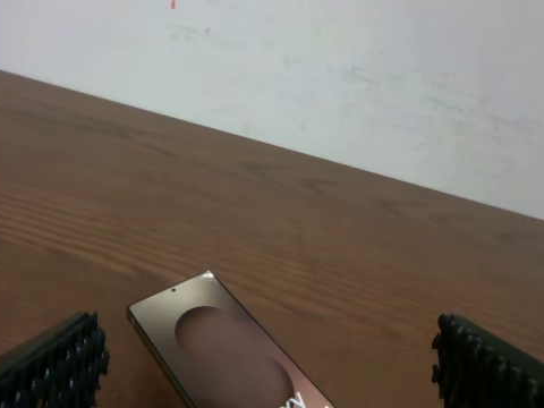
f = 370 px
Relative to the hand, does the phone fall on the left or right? left
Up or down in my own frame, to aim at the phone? down
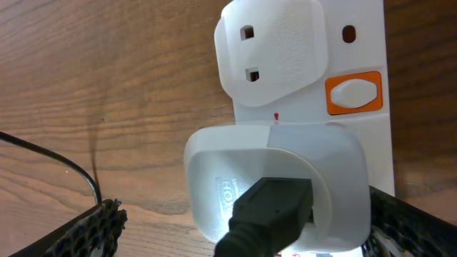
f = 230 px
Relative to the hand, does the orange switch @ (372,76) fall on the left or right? right
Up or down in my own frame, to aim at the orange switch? up
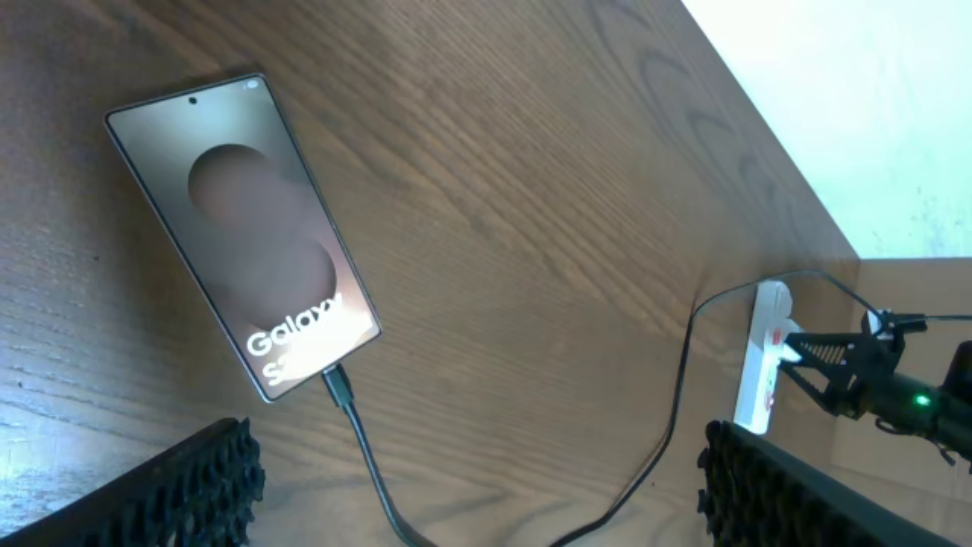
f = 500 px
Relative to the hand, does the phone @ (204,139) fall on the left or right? left
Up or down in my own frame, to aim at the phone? up
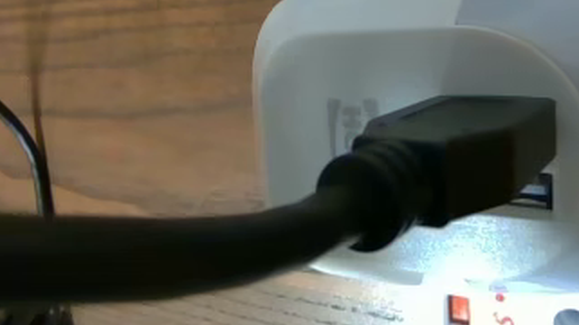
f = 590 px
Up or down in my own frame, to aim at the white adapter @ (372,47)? up
